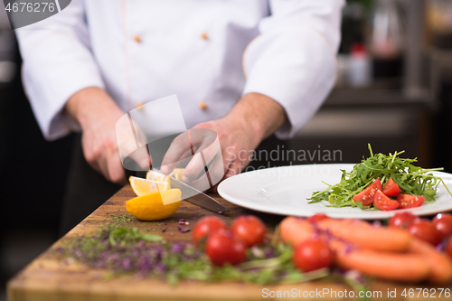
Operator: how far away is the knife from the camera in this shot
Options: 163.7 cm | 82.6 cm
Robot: 82.6 cm
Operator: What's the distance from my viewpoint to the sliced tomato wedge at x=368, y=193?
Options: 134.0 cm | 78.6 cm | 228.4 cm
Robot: 78.6 cm
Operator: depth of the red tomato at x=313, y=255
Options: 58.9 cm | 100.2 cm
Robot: 58.9 cm
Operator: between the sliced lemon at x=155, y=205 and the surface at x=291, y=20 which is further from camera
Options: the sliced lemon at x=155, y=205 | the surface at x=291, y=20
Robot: the surface at x=291, y=20
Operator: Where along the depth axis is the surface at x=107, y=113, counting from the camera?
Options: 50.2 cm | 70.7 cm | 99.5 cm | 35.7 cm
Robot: 99.5 cm
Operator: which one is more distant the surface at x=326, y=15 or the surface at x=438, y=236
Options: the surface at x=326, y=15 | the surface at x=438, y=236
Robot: the surface at x=326, y=15
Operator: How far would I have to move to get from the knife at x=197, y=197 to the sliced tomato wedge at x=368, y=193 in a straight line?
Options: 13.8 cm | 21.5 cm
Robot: 21.5 cm
